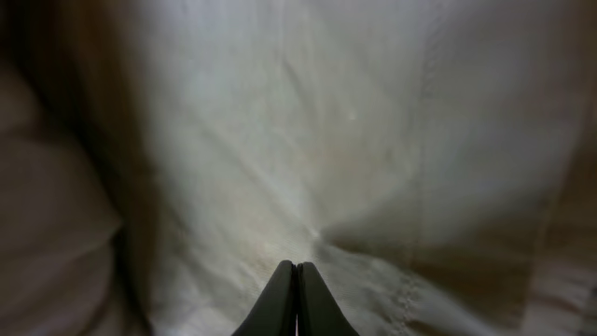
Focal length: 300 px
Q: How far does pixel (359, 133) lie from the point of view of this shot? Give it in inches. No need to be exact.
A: Maybe 4 inches.
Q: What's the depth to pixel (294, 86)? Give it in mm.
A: It's about 100 millimeters away.
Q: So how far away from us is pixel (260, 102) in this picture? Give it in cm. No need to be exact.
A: About 11 centimeters.
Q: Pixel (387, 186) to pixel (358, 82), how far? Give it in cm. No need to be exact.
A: It's about 3 centimeters.
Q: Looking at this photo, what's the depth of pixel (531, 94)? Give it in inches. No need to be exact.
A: I'd estimate 3 inches.
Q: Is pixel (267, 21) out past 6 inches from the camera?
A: Nope.
